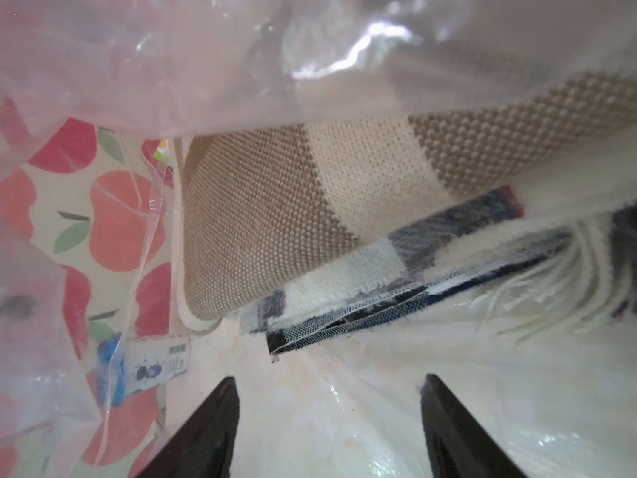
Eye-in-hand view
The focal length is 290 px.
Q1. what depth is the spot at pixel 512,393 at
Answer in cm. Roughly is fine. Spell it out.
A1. Fifteen centimetres.

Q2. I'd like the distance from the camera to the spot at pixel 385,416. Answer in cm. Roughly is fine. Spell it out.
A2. Twenty centimetres.

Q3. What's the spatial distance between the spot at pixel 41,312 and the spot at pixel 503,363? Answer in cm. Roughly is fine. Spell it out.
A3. Sixty-six centimetres.

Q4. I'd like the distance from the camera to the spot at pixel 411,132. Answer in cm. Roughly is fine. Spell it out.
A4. Eight centimetres.

